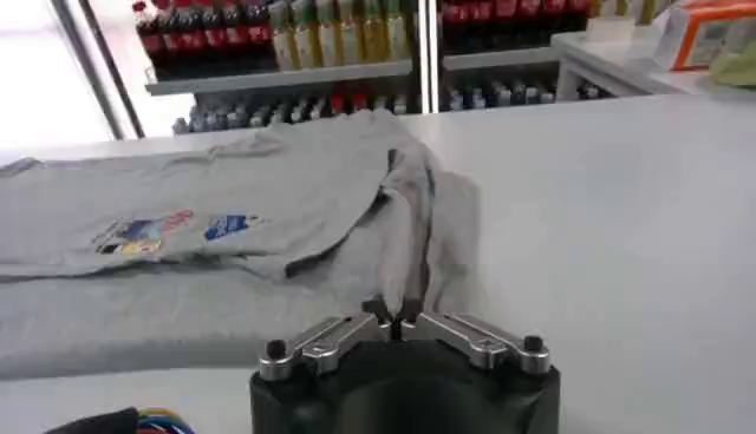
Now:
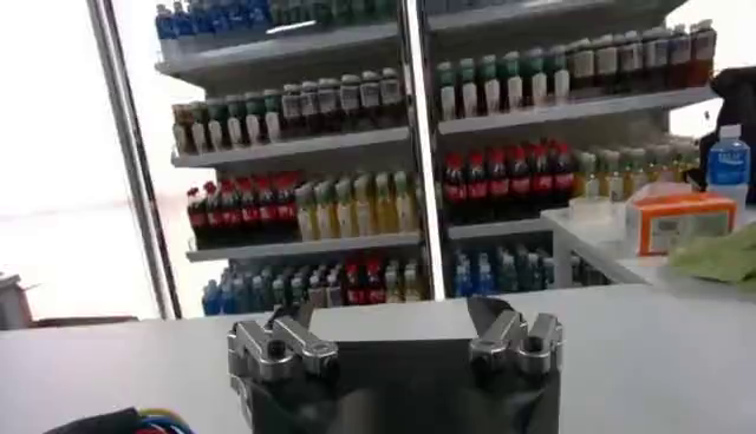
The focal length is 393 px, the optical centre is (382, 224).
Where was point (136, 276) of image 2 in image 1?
[89, 120]
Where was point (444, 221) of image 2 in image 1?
[442, 49]
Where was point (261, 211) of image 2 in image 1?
[228, 33]
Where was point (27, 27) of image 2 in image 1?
out of view
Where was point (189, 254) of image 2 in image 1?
[149, 86]
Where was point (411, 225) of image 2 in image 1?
[404, 52]
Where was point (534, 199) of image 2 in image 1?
[543, 23]
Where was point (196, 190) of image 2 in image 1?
[143, 4]
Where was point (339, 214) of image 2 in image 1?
[321, 37]
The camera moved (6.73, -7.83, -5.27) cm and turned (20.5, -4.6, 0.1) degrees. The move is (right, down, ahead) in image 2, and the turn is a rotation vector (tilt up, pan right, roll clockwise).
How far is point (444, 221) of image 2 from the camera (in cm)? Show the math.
In image 1: (442, 49)
Lens distortion: small
Without the rotation = (442, 49) rotated by (-20.5, 4.6, -0.1) degrees = (468, 199)
Parallax in x = 468 - 444 = 24 px
Pixels from centre = 468 - 382 = 86 px
Depth = (focal length · move right - pixels from centre · move ahead) / parallax = (393 · 6.73 - 86 · (-5.27)) / 24 = (2644.89 - (-453.22)) / 24 = 3098.11 / 24 = 129.1 cm
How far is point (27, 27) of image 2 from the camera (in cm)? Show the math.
In image 1: out of view, so can't triangulate
Depth ≈ 207.9 cm
